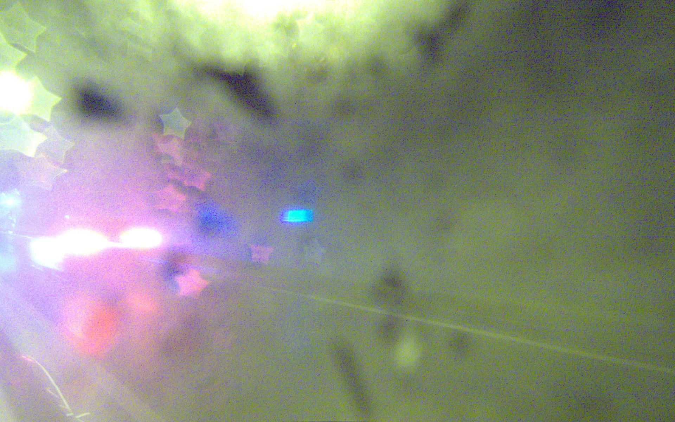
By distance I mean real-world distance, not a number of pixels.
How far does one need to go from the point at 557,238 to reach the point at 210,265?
9326mm

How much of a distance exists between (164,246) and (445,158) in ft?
19.7

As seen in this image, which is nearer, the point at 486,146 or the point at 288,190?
the point at 486,146

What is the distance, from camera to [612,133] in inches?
191

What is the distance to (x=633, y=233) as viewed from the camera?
4688mm

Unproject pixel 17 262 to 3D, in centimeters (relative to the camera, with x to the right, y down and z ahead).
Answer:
(-1082, 177, 1204)

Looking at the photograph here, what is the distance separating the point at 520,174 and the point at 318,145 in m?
4.49

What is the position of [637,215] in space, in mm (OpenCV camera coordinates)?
(4051, 66, 4653)

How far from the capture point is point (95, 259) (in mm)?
6714

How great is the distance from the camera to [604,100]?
4829 millimetres

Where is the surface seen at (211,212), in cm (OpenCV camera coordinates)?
(-404, 9, 1176)

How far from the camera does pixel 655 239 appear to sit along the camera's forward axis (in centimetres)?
453

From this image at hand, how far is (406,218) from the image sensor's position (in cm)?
691

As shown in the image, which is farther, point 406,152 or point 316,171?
point 316,171

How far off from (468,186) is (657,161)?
96.2 inches

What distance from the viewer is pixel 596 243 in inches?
195

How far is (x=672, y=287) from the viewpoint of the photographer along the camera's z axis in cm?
436

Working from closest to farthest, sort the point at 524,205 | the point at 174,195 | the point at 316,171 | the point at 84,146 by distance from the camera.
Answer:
the point at 524,205, the point at 316,171, the point at 174,195, the point at 84,146

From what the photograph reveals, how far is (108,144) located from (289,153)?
37.1ft

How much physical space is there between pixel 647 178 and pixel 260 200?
8.21 metres

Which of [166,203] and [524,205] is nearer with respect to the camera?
[524,205]

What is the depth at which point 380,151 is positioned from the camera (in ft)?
23.9

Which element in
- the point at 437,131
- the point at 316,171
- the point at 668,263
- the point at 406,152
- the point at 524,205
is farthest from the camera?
the point at 316,171
